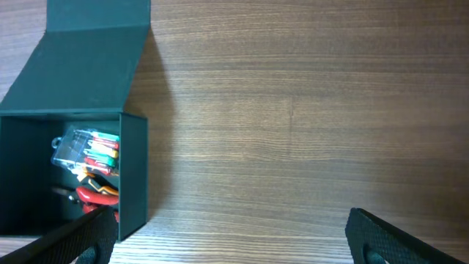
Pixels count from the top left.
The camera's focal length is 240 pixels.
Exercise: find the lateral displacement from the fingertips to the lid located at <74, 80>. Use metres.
From here, 0.247 m to the left.

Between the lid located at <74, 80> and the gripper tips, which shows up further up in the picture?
In the picture, the lid located at <74, 80> appears further up.

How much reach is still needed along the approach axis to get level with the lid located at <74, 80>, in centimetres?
Looks like 29.1 cm.

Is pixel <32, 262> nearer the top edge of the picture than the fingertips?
No.

